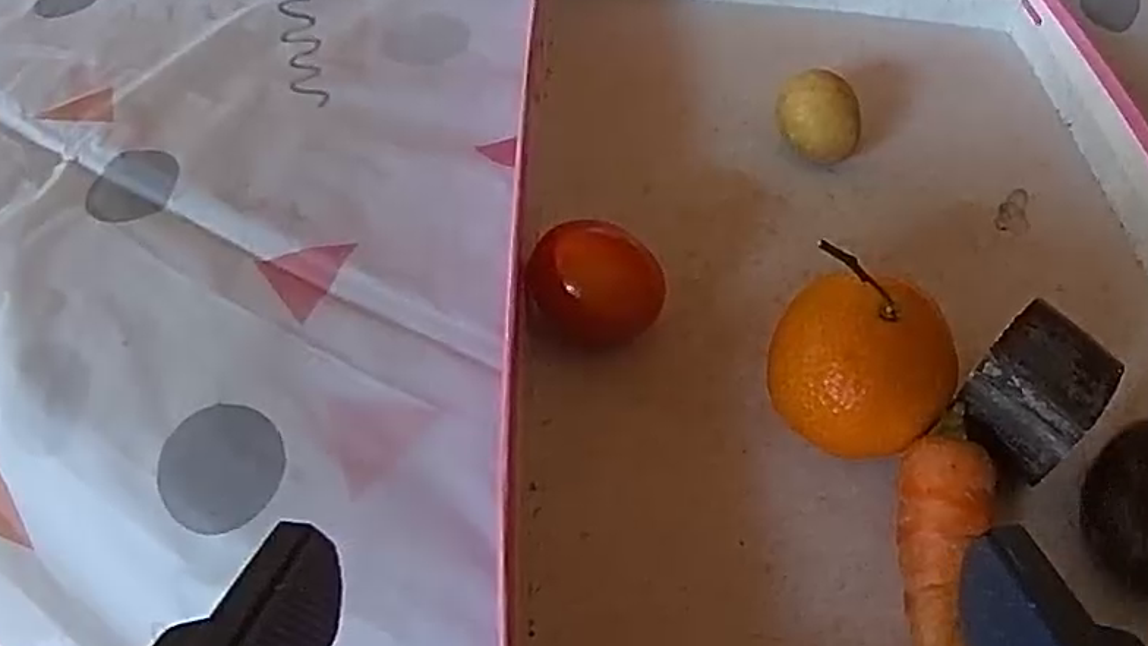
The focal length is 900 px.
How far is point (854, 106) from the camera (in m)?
0.248
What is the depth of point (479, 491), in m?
0.181
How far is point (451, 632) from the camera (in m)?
0.162
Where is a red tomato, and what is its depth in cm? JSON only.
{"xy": [593, 277], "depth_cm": 19.0}
